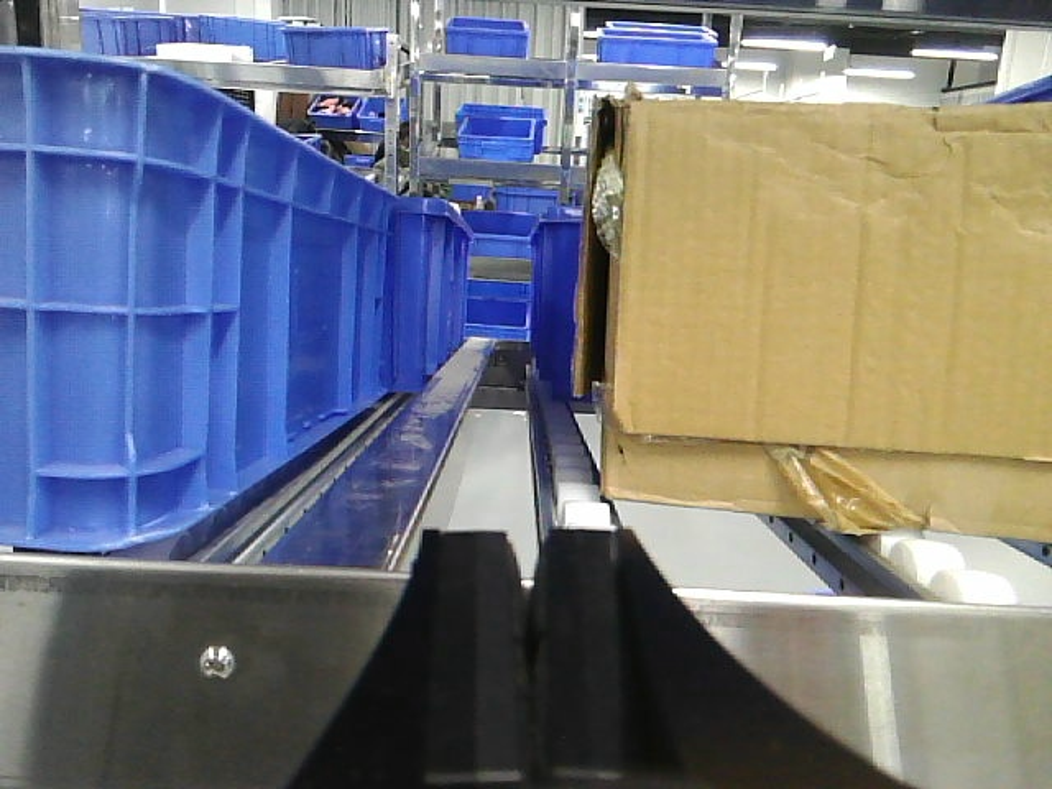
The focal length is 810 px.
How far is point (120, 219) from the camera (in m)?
0.26
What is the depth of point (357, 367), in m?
0.57
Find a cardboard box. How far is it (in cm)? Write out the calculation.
Location: (827, 280)
Edges: (812, 516), (817, 106)
Apparent span = √((817 - 812)² + (516 - 106)²) = 410 px
Actual span ≈ 18.6 cm
Depth = focal length × actual span / apparent span = 810 × 18.6 / 410 = 36.7 cm
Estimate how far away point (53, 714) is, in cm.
19.9
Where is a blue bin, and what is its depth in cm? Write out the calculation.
Location: (556, 239)
Edges: (549, 383), (558, 207)
Apparent span = √((558 - 549)² + (383 - 207)²) = 176 px
Actual span ≈ 16.1 cm
Depth = focal length × actual span / apparent span = 810 × 16.1 / 176 = 74.1 cm
